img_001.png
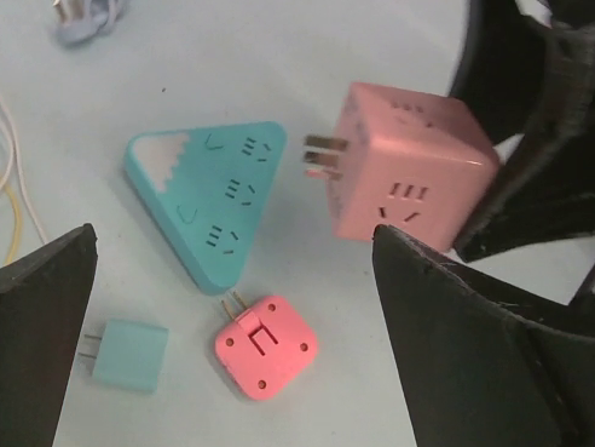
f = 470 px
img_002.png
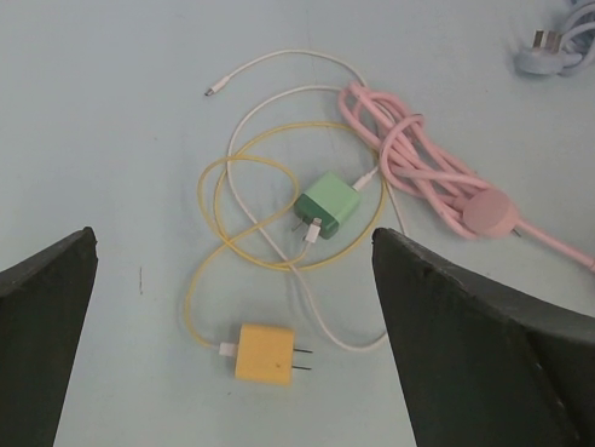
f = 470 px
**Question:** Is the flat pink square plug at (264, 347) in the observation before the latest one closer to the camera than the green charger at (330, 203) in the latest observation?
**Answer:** yes

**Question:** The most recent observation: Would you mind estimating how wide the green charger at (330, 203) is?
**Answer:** ~4.2 centimeters

